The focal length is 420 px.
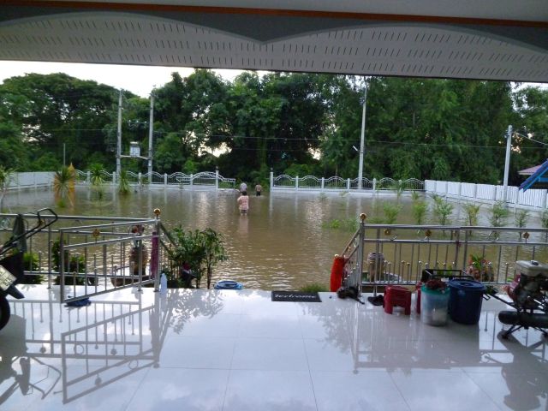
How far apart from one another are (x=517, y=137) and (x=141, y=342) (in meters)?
34.8

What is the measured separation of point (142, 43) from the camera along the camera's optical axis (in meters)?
3.34

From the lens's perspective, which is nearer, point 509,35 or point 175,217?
point 509,35

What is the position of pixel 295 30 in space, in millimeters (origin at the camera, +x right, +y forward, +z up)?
(155, 2998, 1245)

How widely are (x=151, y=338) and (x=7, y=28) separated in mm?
2597

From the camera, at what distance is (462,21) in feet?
9.84

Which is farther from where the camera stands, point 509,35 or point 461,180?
point 461,180

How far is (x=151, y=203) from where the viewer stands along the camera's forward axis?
707 inches

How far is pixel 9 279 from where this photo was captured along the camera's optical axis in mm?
3658

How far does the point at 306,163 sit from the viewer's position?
1359 inches

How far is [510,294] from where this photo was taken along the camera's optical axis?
4.08m

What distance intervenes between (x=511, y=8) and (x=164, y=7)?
7.68 ft

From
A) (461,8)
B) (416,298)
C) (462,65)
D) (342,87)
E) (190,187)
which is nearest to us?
(461,8)

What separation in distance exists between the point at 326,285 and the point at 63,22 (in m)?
5.17

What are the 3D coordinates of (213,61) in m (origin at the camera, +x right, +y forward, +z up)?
(-0.53, 3.69, 1.26)

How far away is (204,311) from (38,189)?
22.7 metres

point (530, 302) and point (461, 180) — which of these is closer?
point (530, 302)

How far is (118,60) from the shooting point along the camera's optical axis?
12.2 feet

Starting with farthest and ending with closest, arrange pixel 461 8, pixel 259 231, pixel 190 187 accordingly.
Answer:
1. pixel 190 187
2. pixel 259 231
3. pixel 461 8

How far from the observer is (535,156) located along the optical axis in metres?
32.1

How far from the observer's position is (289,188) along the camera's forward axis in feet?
91.7

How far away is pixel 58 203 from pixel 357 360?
15.8 m

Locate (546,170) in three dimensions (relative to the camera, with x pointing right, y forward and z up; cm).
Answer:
(441, 682, 56)
